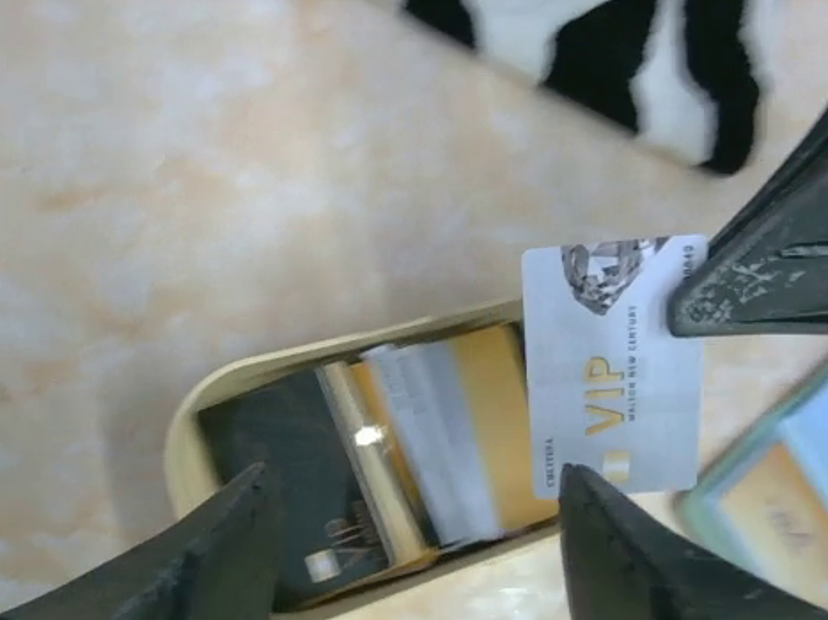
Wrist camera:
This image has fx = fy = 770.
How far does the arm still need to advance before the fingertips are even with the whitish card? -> Approx. 72 mm.
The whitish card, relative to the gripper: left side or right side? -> Right for the whitish card.
